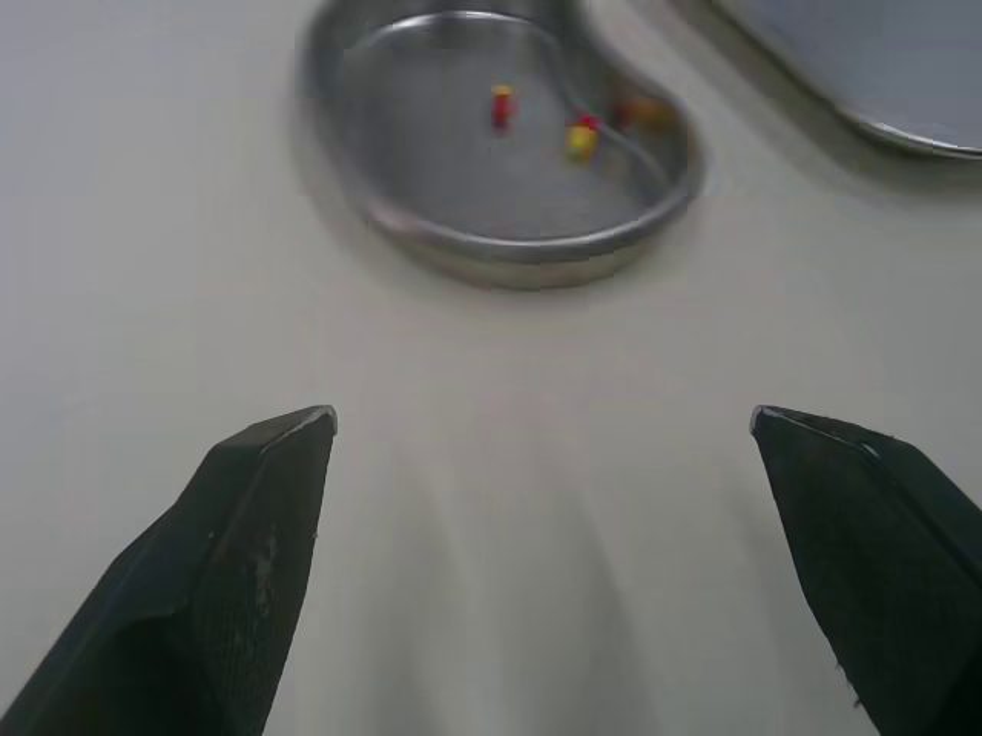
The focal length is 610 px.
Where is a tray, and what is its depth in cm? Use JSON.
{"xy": [493, 203], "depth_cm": 20.2}
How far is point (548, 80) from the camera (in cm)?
23.8
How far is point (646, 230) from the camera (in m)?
0.17
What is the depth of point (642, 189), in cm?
20.5
